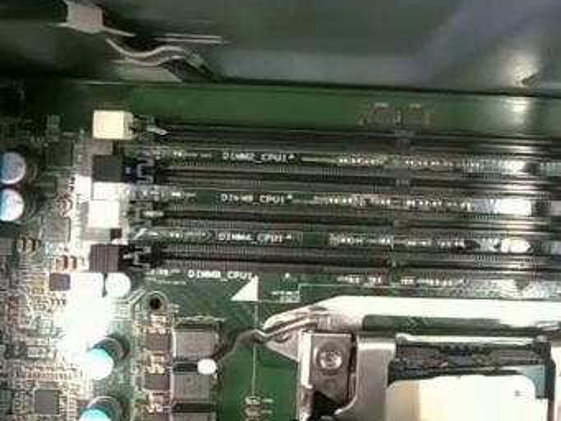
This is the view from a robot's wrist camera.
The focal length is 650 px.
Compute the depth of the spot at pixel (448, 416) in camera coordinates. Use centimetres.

16.3 centimetres

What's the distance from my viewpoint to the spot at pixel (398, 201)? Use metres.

0.167 metres

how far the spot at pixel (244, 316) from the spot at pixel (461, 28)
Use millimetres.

89 millimetres

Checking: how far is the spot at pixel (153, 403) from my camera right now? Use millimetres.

168 millimetres

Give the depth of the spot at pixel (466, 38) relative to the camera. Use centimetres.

12.6 centimetres

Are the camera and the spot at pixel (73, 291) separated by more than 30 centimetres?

Nope

